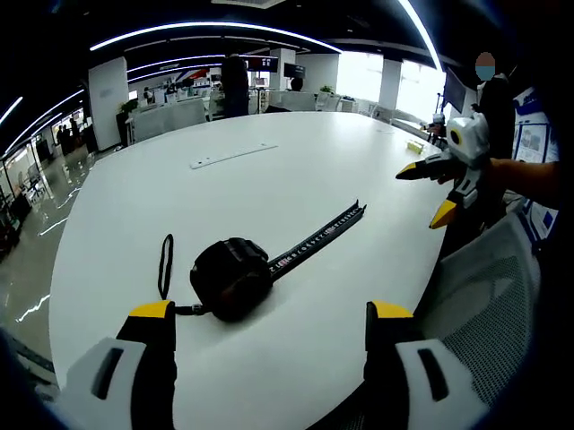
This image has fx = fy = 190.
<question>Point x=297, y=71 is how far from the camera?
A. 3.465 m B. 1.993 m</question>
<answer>A. 3.465 m</answer>
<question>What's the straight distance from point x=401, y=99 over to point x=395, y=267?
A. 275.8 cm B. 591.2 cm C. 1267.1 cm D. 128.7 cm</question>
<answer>B. 591.2 cm</answer>
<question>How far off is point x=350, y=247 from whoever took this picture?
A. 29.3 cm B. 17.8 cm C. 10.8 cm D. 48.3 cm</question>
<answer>A. 29.3 cm</answer>
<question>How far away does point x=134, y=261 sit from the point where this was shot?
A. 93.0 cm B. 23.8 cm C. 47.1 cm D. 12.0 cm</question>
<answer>B. 23.8 cm</answer>
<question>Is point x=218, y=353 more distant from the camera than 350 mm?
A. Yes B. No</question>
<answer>B. No</answer>
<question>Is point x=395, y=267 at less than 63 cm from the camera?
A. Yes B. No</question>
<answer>A. Yes</answer>
